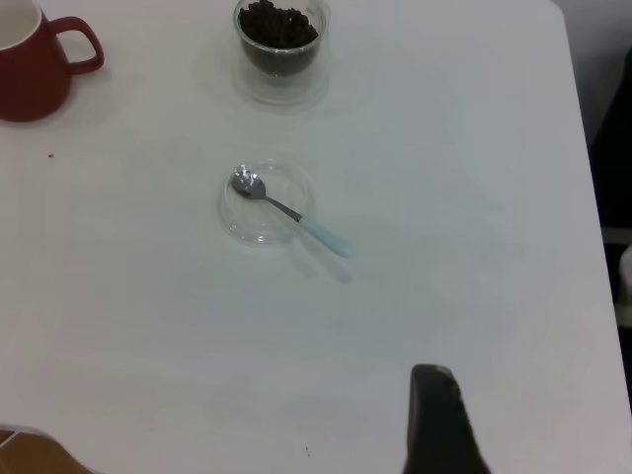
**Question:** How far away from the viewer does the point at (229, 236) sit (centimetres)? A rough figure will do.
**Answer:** 52 cm

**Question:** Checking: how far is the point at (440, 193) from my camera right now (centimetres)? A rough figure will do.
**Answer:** 56 cm

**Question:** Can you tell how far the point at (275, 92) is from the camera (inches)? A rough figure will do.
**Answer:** 24 in

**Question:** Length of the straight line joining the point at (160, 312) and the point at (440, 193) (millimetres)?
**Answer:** 276 mm

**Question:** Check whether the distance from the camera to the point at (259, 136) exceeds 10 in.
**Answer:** yes

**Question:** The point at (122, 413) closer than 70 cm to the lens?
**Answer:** yes

